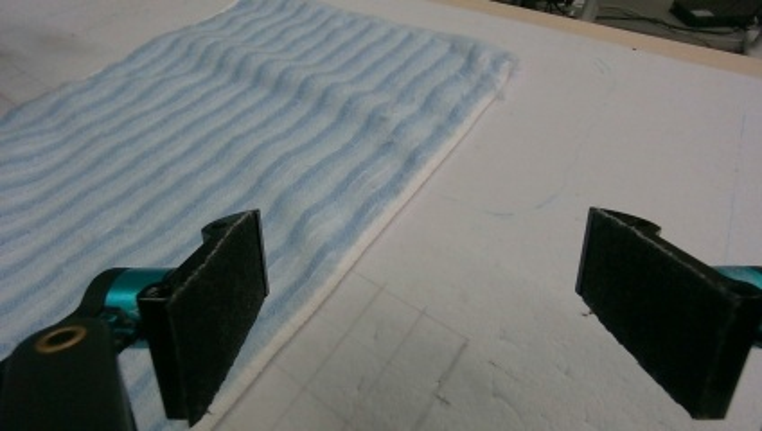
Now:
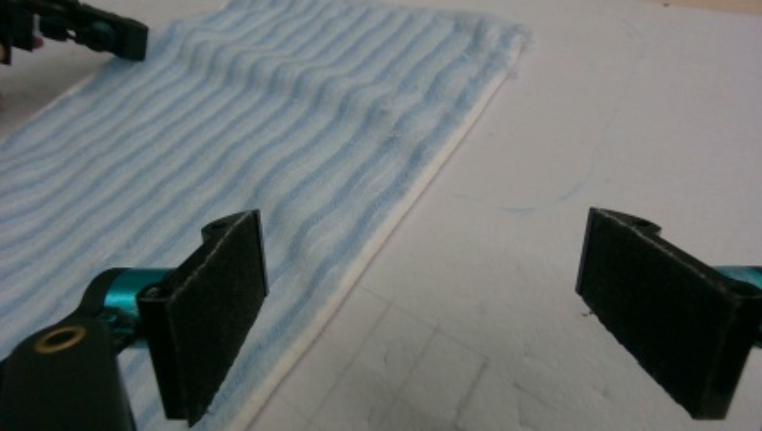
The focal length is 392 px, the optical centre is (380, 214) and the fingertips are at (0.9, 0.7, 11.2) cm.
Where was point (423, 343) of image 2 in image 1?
[410, 324]
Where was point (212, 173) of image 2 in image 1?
[216, 161]
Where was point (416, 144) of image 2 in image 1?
[411, 149]
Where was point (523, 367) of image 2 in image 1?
[498, 347]
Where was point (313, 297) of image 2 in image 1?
[312, 277]
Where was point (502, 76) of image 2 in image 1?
[491, 96]
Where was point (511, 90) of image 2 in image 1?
[498, 110]
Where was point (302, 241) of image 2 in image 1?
[303, 228]
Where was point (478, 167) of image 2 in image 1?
[466, 175]
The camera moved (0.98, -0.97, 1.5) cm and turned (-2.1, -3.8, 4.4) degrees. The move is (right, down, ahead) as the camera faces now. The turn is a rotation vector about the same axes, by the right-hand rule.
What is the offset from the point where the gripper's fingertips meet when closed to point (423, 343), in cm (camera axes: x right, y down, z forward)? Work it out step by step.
Same point in image 1: (410, 324)
Lens distortion: small
Corrected for the turn = (410, 324) rotated by (2.1, 3.8, -4.4) degrees = (444, 306)
Shift in y = 306 - 343 = -37 px
Pixels from centre = 306 - 214 = 92 px
Depth = (focal length * move down - pixels from centre * move ahead) / shift = (392 * (-0.97) - 92 * 1.5) / (-37) = (-380.24 - 138) / (-37) = -518.24 / (-37) = 14.0 cm
Right of the camera = (x - centre x) * depth / focal length = (423 - 380) * 14.0 / 392 = 1.5 cm
Down from the camera = (y - centre y) * depth / focal length = (343 - 214) * 14.0 / 392 = 4.6 cm
Offset = (right, down, depth) - fingertips = (1.5, 4.6, 14.0) - (0.9, 0.7, 11.2) = (0.6, 3.9, 2.8) cm
Is that point where the fingertips would close? no
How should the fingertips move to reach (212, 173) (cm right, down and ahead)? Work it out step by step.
Same point in image 1: (216, 161)
Lens distortion: small
Corrected for the turn = (216, 161) rotated by (2.1, 3.8, -4.4) degrees = (241, 159)
Shift in x = 241 - 212 = 29 px
Pixels from centre = 241 - 380 = -139 px
Depth = (focal length * move right - pixels from centre * move ahead) / shift = (392 * 0.98 - (-139) * 1.5) / 29 = (384.16 - (-208.5)) / 29 = 592.66 / 29 = 20.4 cm
Right of the camera = (x - centre x) * depth / focal length = (212 - 380) * 20.4 / 392 = -8.7 cm
Down from the camera = (y - centre y) * depth / focal length = (173 - 214) * 20.4 / 392 = -2.1 cm
Offset = (right, down, depth) - fingertips = (-8.7, -2.1, 20.4) - (0.9, 0.7, 11.2) = (-9.6, -2.8, 9.2) cm
Is that point where the fingertips would close? no
